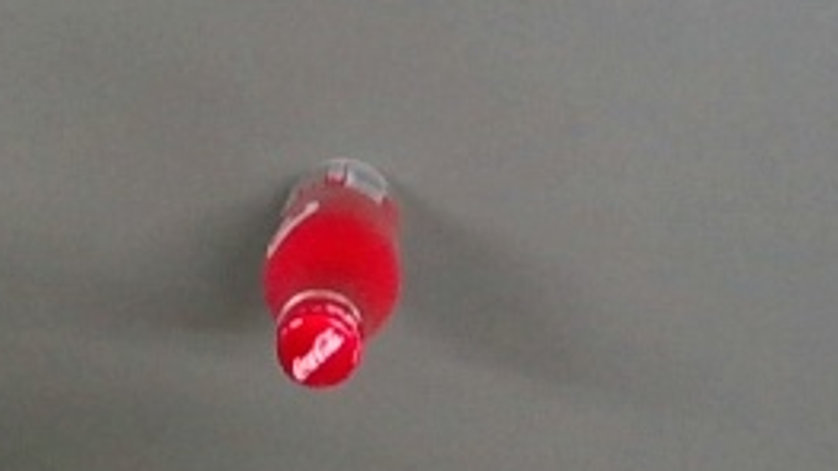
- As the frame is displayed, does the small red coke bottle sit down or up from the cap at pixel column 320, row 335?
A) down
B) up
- B
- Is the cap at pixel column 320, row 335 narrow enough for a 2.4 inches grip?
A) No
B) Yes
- B
